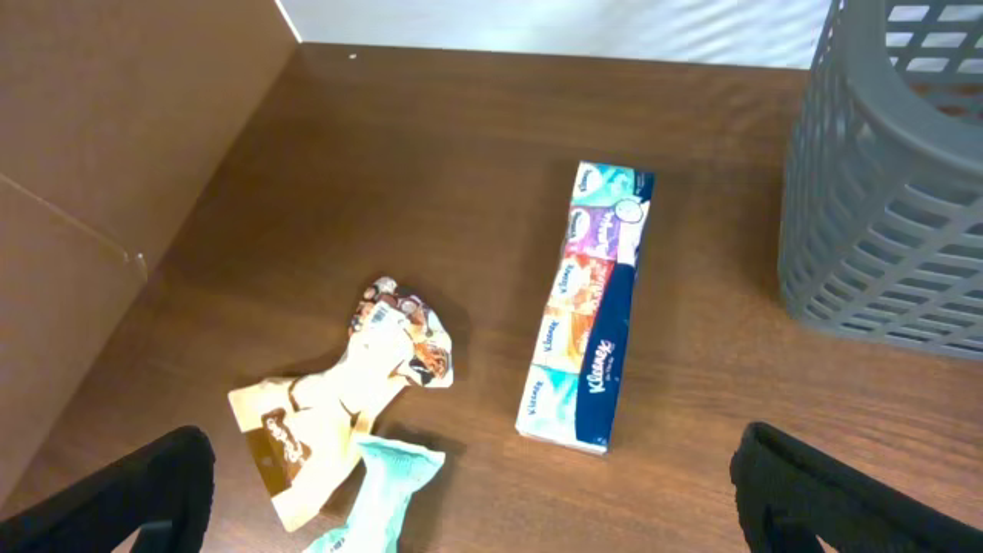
Input: Teleop check: in the wrist view, should I jog up or down to line up with the teal packet, and how far? Tell me briefly.
Output: Moving 26.2 centimetres down aligns it.
Input: Do I correct left or right to get aligned with the long tissue pack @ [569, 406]? Tell me briefly.
Output: I'd say right.
Input: lateral offset of the teal packet from the end effector's fingertips. Tell me briefly.
Output: Close to 7.6 centimetres left.
Input: How far is the teal packet in front of your fingers, counting only the gripper's forward direction? Tell me briefly.
Output: Roughly 24.2 centimetres ahead of the tips.
